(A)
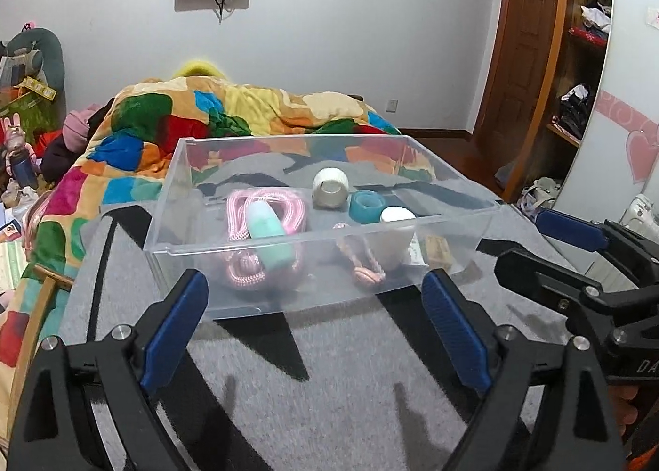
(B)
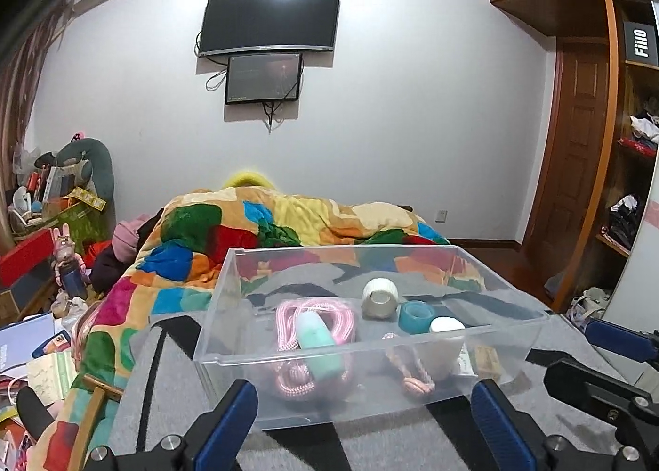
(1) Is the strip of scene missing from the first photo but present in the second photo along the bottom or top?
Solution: top
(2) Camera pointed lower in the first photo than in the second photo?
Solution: yes
